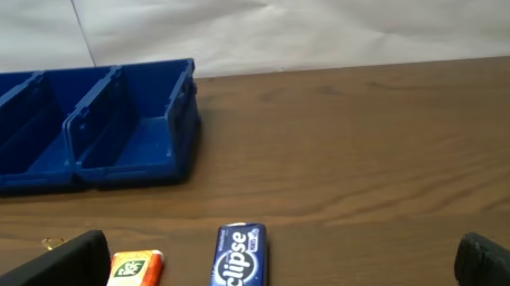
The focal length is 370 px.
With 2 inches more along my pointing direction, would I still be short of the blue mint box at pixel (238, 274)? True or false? true
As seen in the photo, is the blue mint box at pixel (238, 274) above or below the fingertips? below
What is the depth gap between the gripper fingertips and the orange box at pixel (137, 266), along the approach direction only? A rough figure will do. 5 inches
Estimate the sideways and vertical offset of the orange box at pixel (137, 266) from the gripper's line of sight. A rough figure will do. 5 inches to the left / 6 inches down
